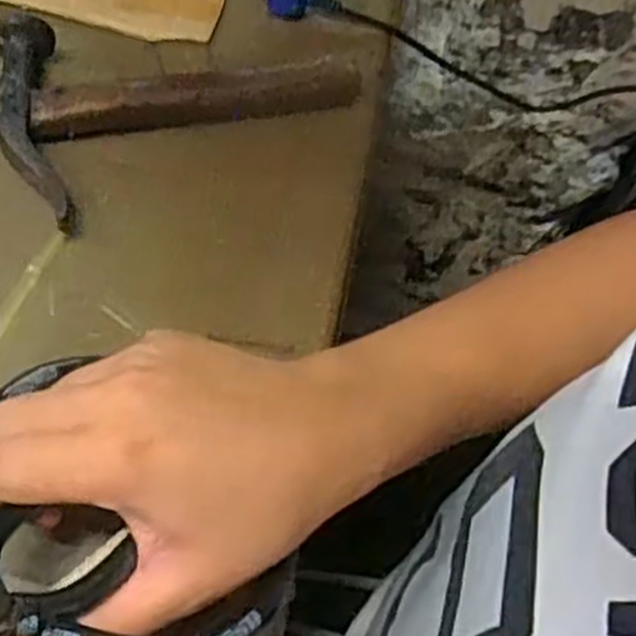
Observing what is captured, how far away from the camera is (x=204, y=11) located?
1.520 ft

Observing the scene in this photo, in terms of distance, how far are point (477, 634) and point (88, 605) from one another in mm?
120

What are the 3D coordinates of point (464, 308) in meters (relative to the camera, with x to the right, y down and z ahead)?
(0.055, -0.005, 0.354)

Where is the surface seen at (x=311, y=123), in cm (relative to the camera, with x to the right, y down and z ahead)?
(-0.5, -10.3, 44.3)

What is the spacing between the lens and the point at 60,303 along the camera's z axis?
369 millimetres

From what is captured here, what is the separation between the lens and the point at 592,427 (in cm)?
26.8

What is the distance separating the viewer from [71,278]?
0.377 metres

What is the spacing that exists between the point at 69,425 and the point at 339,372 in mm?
95

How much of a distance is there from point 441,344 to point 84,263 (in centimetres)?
16.5

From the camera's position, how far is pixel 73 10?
449 mm

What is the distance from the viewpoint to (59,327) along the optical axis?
363mm

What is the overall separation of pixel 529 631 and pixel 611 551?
0.033 meters

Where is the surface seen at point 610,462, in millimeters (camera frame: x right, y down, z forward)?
(78, 39, 258)

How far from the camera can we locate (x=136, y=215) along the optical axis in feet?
1.316

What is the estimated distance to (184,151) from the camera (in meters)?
0.422

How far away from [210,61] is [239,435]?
0.260 meters

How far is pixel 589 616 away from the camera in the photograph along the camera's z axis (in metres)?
0.244
